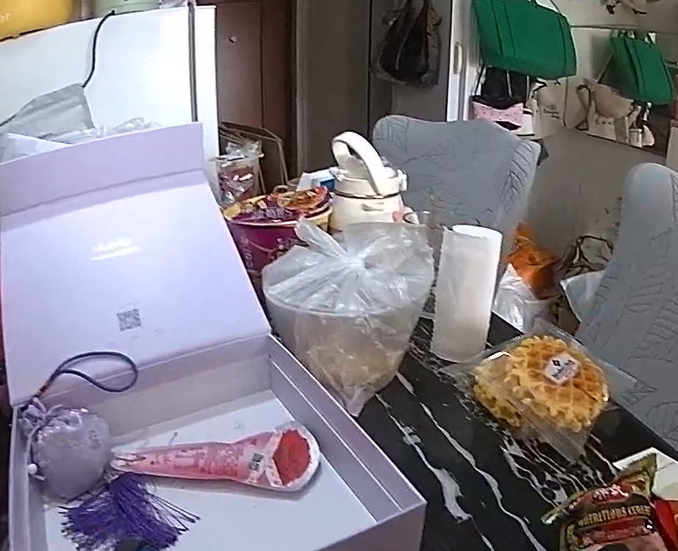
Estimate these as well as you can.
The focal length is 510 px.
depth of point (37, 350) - 35.9 centimeters.
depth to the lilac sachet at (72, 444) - 31.2 centimeters.
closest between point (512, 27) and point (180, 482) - Point (180, 482).
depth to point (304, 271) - 43.8 centimeters.
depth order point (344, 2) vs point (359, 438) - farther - Point (344, 2).
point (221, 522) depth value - 29.5 centimeters.
